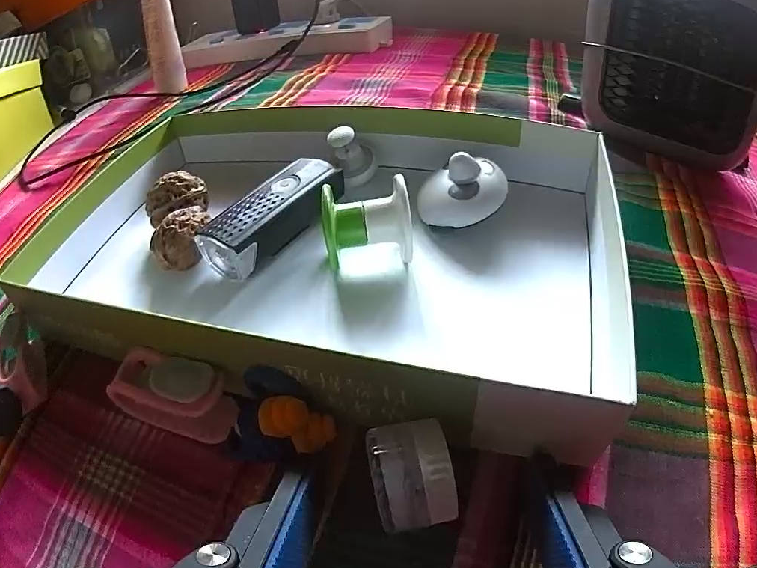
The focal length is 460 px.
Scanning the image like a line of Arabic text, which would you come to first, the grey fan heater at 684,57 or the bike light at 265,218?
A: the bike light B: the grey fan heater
B
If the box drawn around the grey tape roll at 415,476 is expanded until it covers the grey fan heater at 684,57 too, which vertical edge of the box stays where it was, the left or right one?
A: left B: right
A
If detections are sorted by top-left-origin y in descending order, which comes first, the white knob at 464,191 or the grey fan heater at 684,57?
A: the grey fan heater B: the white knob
B
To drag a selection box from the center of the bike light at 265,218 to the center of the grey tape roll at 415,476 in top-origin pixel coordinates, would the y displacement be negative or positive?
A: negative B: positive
B
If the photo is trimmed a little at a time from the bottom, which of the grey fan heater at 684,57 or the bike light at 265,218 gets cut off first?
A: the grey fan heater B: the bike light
B
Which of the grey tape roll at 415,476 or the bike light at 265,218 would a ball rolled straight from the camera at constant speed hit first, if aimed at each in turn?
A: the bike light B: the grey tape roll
B
